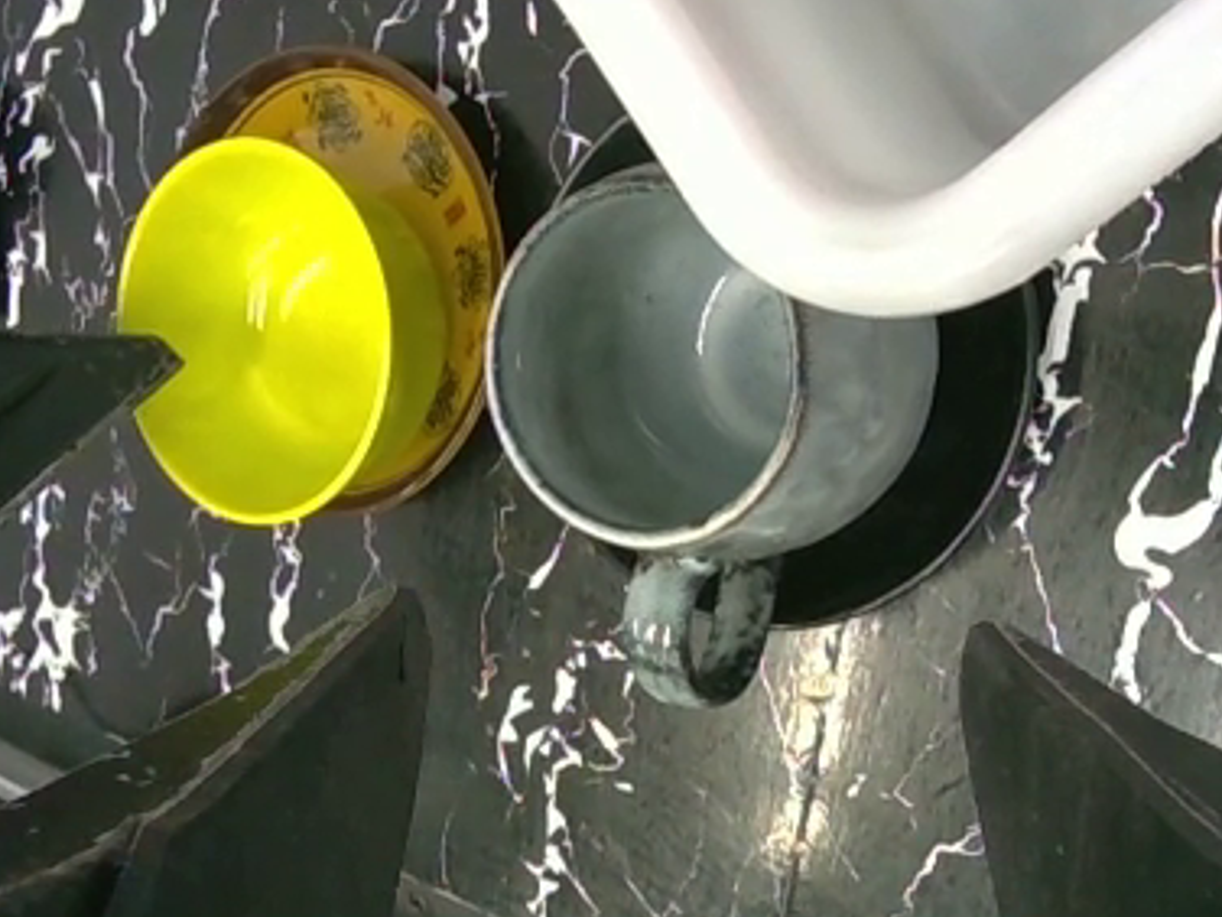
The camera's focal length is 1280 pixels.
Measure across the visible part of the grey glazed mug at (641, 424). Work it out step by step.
Real size ≈ 8.9 cm
Endpoints: (489, 341), (833, 530)
Size in pixels = sqrt((833 - 489)^2 + (530 - 341)^2) = 393 px
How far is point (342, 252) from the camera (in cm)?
40.4
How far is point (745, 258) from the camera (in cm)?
22.0
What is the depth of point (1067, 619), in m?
0.326
